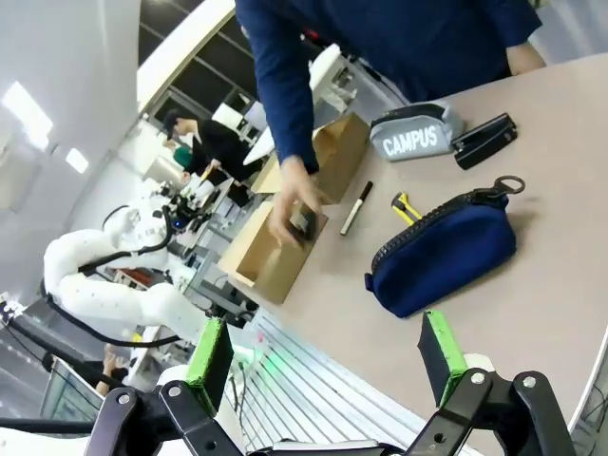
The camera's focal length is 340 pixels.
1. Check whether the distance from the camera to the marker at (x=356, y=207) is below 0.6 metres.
no
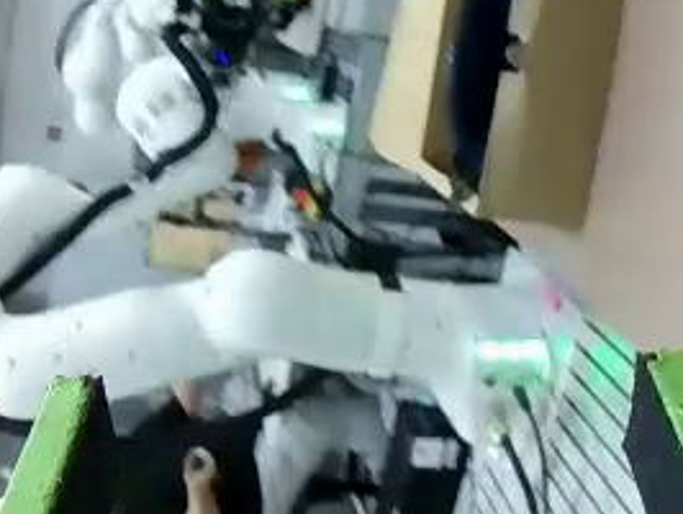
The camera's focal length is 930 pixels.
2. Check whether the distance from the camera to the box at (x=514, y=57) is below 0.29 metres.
no
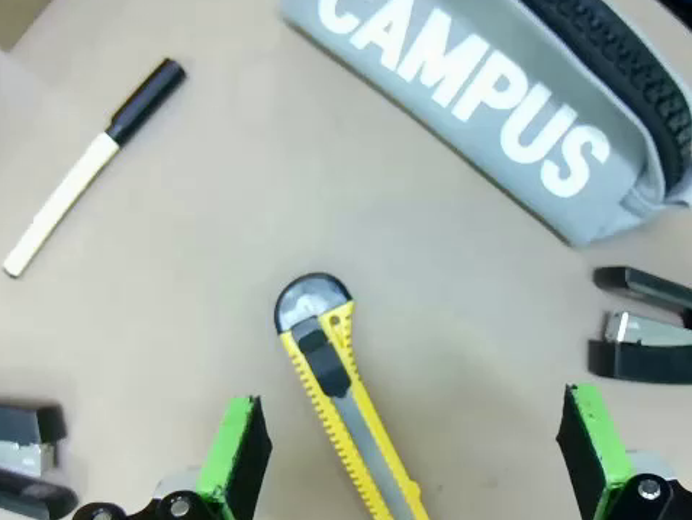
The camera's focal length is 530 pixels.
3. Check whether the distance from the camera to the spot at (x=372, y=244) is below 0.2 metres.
no
